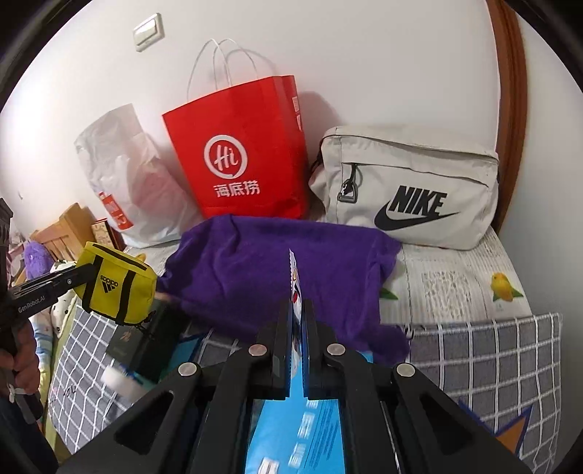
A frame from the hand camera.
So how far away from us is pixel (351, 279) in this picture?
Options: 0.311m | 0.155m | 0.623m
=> 0.311m
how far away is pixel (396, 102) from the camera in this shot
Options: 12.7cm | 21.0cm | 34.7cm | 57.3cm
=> 34.7cm
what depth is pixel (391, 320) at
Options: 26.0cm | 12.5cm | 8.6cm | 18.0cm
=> 26.0cm
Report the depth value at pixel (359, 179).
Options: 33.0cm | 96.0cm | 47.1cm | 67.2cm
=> 33.0cm
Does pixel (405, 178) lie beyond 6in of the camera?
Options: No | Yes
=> Yes
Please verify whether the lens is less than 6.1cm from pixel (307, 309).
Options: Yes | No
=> No
